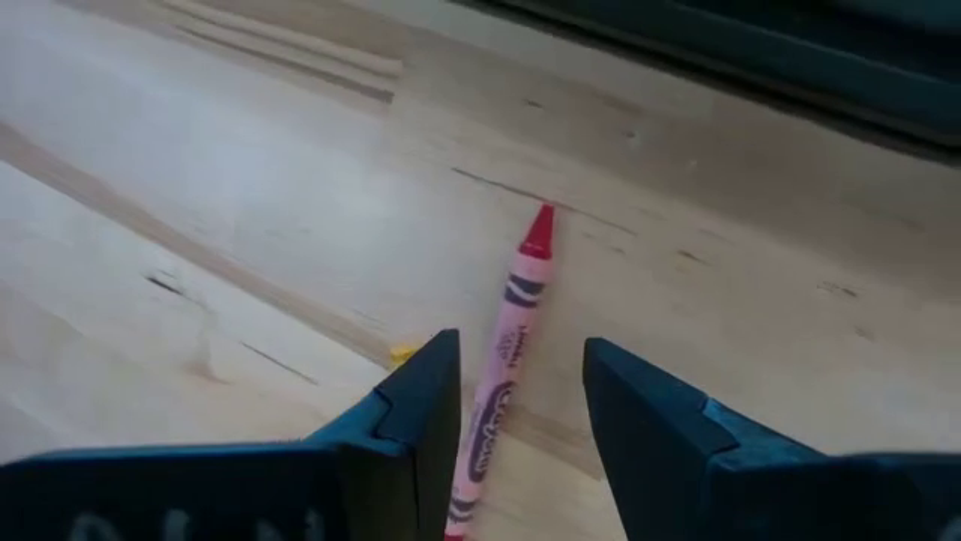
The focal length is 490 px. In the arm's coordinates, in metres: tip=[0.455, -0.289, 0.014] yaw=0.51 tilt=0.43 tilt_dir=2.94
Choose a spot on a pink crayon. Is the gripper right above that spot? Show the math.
Pink crayon: pixel (529, 278)
Going straight down, the gripper lands at: (551, 339)
Offset right in the image: about -0.005 m
Offset up in the image: about 0.016 m
Image right, in the arm's axes = (cos(yaw), sin(yaw)) = (cos(0.51), sin(0.51)) = (0.873, 0.488)
Image up, in the arm's axes = (-sin(yaw), cos(yaw)) = (-0.488, 0.873)
Move = offset right * image right + offset up * image up = -0.005 * (0.873, 0.488) + 0.016 * (-0.488, 0.873) = (-0.012, 0.012) m
New position = tip + move = (0.455, -0.289) + (-0.012, 0.012) = (0.443, -0.277) m
Length of the move = sqrt((-0.012)^2 + 0.012^2) = 0.017 m
Lined up (within 0.02 m)? 0.017 < 0.02, so yes
